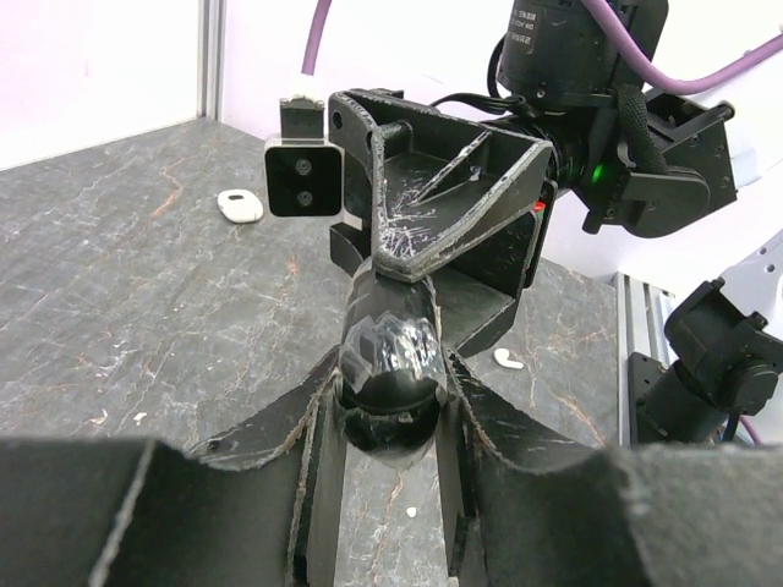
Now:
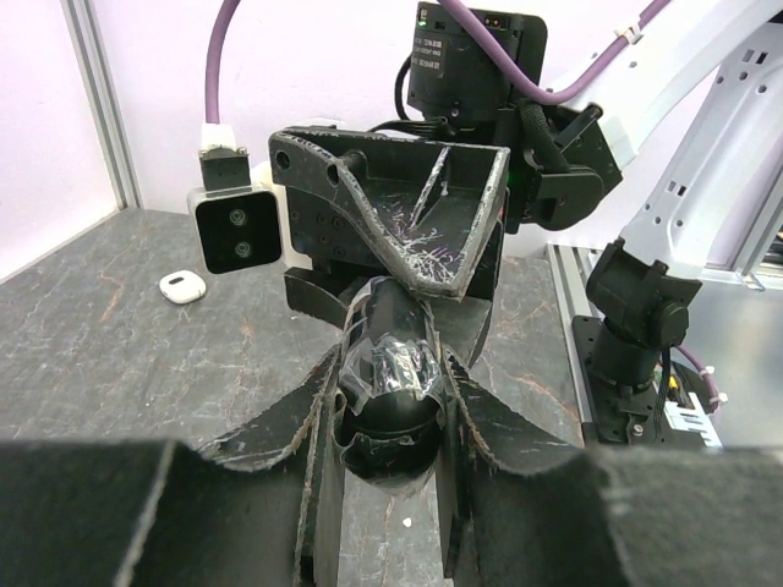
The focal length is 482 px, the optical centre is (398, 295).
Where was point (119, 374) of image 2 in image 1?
[155, 272]
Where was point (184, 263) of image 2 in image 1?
[246, 184]
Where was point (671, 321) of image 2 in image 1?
[753, 383]
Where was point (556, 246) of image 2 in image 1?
[626, 276]
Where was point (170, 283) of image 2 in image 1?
[229, 198]
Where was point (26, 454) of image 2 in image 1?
on the gripper
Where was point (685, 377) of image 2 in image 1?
hidden
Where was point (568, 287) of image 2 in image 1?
[631, 322]
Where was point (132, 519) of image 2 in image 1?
on the gripper
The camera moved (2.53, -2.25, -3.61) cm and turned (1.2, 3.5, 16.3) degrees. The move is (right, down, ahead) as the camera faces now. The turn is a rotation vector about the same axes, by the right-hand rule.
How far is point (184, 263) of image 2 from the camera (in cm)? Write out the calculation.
Match in image 1: (246, 184)
Lens distortion: small
Without the rotation = (246, 184) rotated by (-1.2, -3.5, -16.3) degrees = (190, 244)
Parallax in y = 244 - 263 = -19 px
Pixels from centre = 244 - 295 = -51 px
Depth = (focal length × move down - pixels from centre × move ahead) / parallax = (482 × (-2.25) - (-51) × (-3.61)) / (-19) = (-1084.5 - 184.11) / (-19) = -1268.61 / (-19) = 66.8 cm
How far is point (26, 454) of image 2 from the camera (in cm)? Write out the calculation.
Match in image 1: it moves with the camera, so can't triangulate
Depth ≈ 3.5 cm
